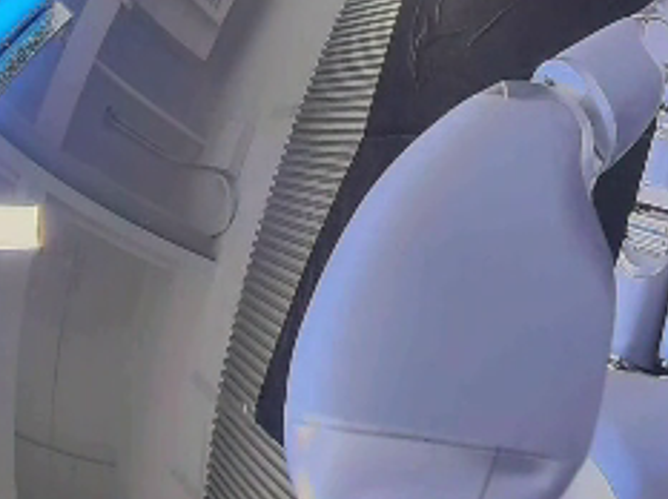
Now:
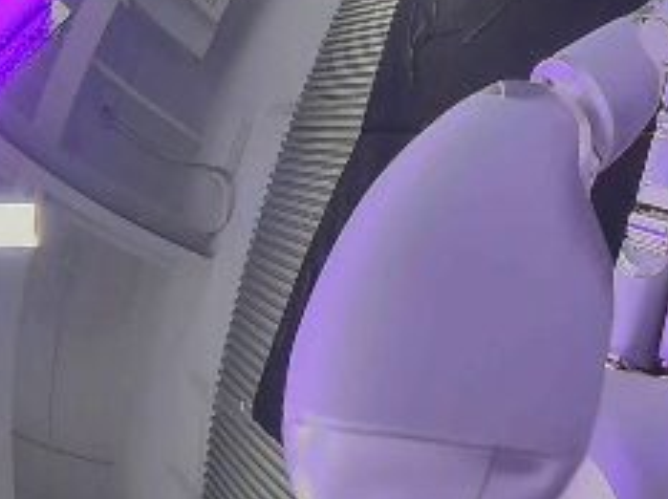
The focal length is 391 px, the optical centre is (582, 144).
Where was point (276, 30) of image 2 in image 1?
[279, 32]
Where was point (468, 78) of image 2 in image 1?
[471, 80]
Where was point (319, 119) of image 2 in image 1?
[322, 121]
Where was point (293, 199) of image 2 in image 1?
[297, 201]
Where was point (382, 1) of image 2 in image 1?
[385, 3]
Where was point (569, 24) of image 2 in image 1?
[573, 26]
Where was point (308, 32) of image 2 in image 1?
[311, 35]
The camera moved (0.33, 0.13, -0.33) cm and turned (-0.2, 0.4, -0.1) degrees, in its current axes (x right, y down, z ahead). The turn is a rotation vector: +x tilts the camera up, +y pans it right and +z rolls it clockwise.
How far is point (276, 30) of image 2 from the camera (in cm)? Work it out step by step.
Same point in image 1: (279, 32)
Lens distortion: too large to triangulate
Depth: about 134.9 cm
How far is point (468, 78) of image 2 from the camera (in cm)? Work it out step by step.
Same point in image 1: (471, 80)
Lens distortion: too large to triangulate
Depth: about 94.7 cm
